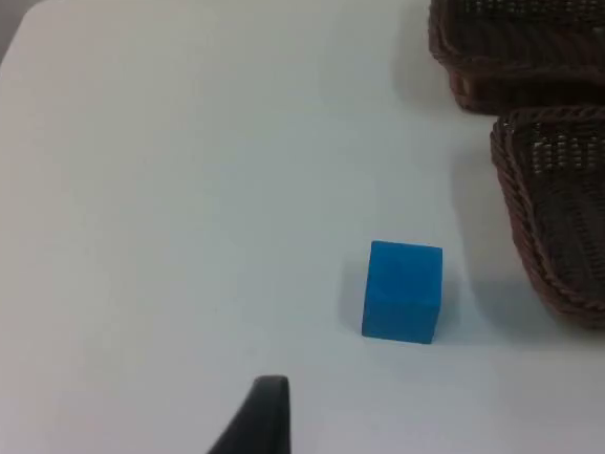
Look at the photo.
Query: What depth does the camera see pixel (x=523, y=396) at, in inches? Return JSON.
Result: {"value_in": 16.5}
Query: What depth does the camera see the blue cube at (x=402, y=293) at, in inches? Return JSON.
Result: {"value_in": 16.5}
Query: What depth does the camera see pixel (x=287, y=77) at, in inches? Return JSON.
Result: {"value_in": 25.4}
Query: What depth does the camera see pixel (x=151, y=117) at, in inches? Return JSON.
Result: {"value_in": 24.0}
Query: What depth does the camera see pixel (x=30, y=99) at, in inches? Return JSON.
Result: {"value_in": 24.8}
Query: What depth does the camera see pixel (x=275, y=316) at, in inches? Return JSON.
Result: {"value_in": 18.3}
